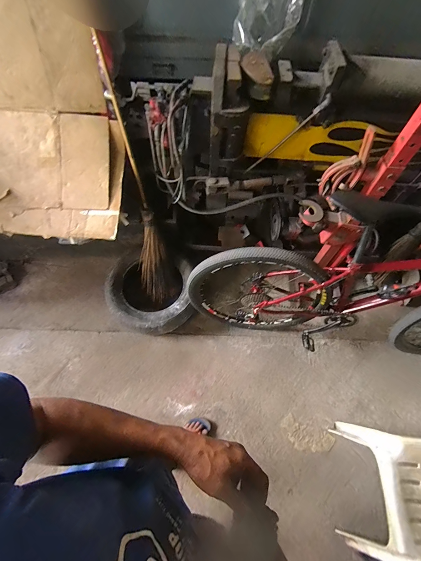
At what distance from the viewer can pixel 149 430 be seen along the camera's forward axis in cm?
37.5

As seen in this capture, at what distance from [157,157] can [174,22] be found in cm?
54.7

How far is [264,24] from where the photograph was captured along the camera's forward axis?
39.60 inches

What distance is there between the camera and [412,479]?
34.34 inches

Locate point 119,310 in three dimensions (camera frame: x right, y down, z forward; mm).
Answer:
(-478, 157, 1351)

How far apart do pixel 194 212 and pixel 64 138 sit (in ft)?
2.176

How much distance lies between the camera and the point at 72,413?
34.9 cm

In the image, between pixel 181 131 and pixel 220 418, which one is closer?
pixel 181 131

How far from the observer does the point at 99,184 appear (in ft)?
3.768

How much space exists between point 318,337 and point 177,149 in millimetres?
1217

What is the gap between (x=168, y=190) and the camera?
1312 millimetres

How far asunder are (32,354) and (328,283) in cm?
148.2

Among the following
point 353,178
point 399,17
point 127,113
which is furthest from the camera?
point 127,113

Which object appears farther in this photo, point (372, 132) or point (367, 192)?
point (367, 192)

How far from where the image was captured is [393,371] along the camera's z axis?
137.0cm

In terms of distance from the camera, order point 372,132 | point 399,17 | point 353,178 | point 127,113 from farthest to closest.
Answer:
point 127,113
point 399,17
point 353,178
point 372,132

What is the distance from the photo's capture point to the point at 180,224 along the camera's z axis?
145.1 centimetres

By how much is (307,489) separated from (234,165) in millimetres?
1486

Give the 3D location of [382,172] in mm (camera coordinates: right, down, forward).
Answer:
(629, -397, 939)

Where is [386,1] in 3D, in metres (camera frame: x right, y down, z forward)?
(0.732, -1.159, 1.065)

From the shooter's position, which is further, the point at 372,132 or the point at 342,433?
the point at 342,433

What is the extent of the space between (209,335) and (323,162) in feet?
3.402

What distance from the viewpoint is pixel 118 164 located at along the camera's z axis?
46.06 inches
